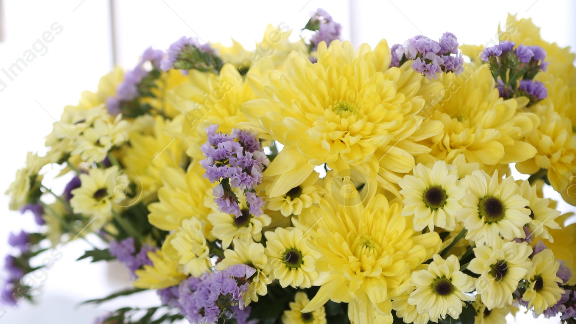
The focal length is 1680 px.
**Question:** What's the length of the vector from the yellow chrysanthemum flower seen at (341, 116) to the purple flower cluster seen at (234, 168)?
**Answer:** Somewhere around 6.0 centimeters.

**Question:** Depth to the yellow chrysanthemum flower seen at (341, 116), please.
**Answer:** 83.1 centimeters or so.

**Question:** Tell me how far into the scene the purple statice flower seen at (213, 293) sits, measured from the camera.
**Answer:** Looks like 85.3 centimeters.

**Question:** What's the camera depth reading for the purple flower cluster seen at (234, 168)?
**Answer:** Estimated at 84.5 centimeters.

